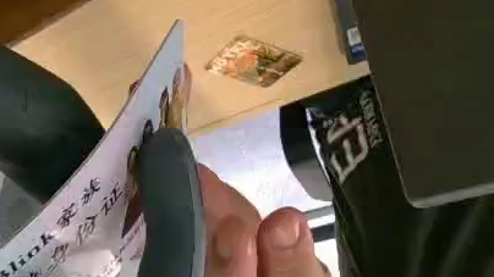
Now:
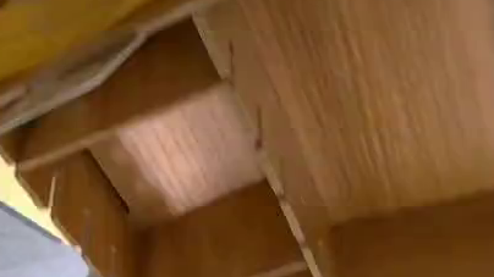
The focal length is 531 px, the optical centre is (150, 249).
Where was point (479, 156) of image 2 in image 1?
out of view
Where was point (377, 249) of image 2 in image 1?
out of view
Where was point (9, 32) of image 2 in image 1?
out of view
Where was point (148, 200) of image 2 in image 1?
out of view
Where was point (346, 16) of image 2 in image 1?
out of view
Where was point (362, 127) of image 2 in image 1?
out of view
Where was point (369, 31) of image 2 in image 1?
out of view
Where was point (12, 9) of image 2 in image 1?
out of view
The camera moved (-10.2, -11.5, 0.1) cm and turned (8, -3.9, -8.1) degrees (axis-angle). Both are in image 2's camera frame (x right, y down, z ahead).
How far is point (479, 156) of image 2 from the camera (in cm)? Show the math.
Same point in image 1: out of view, so can't triangulate
Depth by eye: about 23.0 cm
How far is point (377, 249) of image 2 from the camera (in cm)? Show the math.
Same point in image 1: out of view, so can't triangulate
Depth by eye: about 25.6 cm
